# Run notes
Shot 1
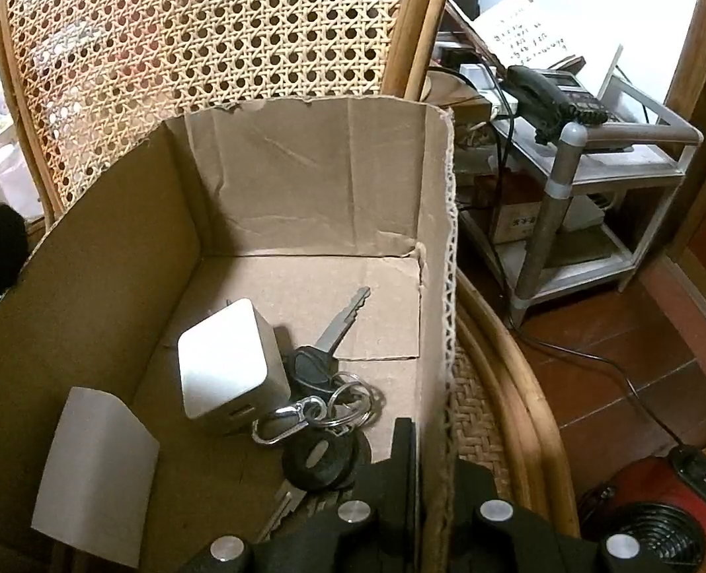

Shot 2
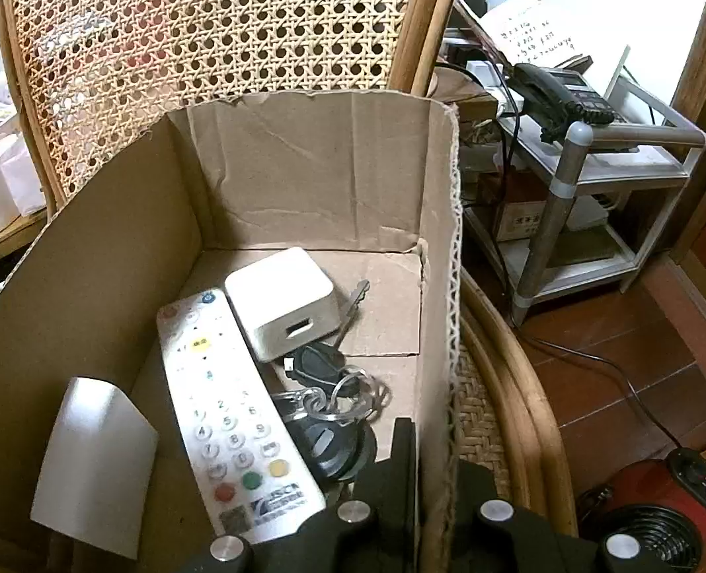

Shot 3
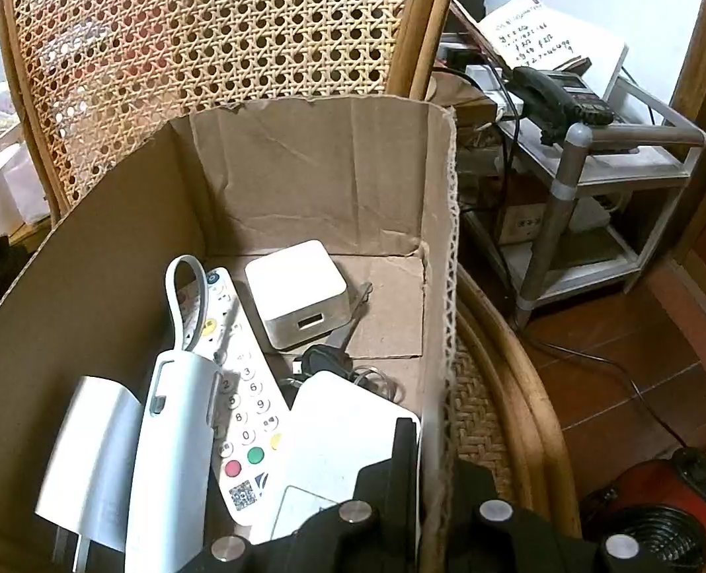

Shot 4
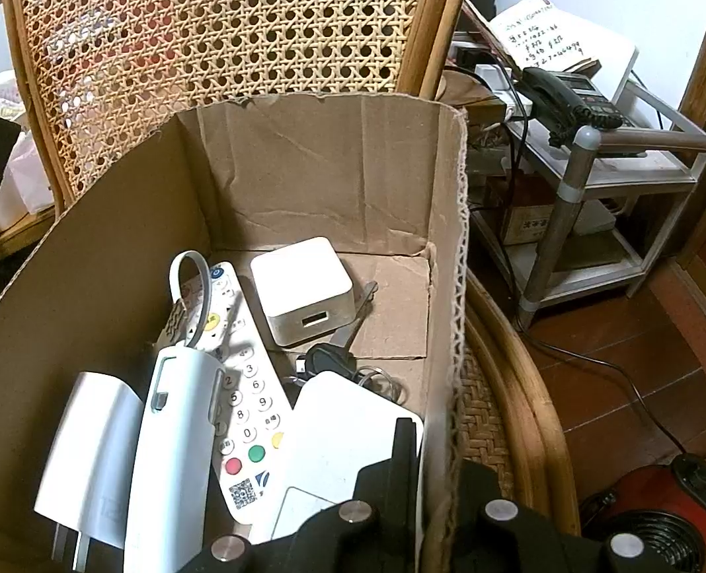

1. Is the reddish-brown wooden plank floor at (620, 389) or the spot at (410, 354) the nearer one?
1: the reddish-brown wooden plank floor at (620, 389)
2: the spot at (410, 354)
2
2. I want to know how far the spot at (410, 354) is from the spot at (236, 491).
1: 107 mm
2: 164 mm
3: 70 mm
1
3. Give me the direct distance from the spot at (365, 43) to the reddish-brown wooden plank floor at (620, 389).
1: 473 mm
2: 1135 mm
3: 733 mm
3
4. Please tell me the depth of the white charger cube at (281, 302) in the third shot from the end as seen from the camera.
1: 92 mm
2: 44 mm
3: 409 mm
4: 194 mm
4
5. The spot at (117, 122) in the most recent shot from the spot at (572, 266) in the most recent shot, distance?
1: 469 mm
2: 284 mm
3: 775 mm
3
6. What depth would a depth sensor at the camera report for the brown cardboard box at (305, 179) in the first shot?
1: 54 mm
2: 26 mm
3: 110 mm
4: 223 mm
4
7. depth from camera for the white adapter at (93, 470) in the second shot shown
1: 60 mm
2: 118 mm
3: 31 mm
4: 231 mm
2
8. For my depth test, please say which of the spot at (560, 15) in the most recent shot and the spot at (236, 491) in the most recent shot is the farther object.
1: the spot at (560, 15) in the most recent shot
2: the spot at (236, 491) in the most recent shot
1
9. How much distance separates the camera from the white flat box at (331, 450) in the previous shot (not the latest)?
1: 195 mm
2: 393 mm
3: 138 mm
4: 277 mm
3
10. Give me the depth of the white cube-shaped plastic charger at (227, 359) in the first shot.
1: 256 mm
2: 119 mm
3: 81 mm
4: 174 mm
4
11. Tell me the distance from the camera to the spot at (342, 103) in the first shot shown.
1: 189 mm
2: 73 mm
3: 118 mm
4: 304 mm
1
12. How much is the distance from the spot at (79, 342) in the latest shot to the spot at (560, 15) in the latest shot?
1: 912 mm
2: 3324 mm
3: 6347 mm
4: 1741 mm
1
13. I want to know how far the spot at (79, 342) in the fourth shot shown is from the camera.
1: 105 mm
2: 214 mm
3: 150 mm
3
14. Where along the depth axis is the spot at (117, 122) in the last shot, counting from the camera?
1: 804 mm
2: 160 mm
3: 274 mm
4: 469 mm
3
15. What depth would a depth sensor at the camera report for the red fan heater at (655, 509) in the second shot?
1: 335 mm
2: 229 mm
1
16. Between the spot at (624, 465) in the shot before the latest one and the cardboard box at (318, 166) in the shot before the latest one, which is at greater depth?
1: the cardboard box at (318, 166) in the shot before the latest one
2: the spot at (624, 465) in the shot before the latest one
2
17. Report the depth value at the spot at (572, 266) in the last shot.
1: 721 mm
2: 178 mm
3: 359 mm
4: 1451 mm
1
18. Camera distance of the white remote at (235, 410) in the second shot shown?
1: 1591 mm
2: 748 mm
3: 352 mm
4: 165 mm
4
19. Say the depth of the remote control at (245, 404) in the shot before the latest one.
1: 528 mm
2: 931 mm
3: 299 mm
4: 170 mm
4
